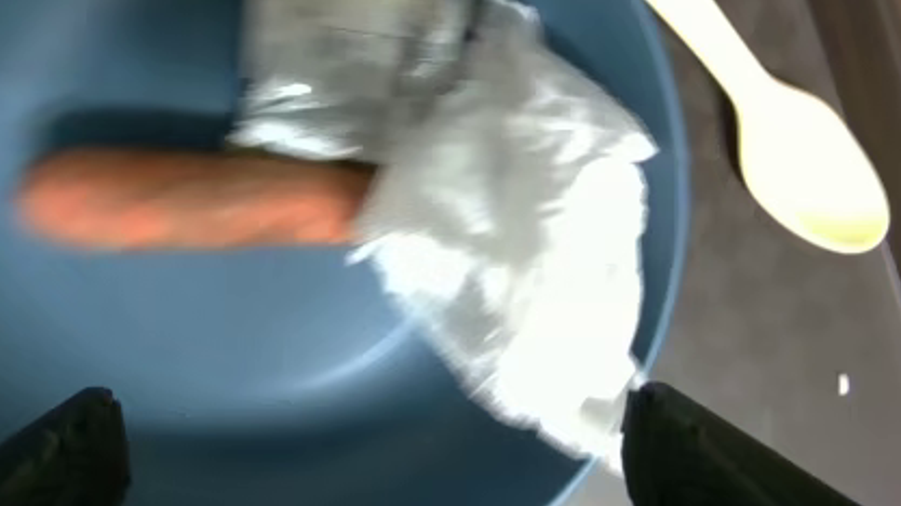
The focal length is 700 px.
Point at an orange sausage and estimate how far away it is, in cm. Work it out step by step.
Position in the image: (106, 197)
Opposite edges: (18, 200), (361, 200)
Size in pixels = 361 - 18 = 343 px
Actual size ≈ 8.6 cm
Depth = focal length * actual size / size in pixels = 700 * 8.6 / 343 = 17.6 cm
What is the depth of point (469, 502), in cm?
16.9
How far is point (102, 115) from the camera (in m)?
0.20
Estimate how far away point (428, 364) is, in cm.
20.7
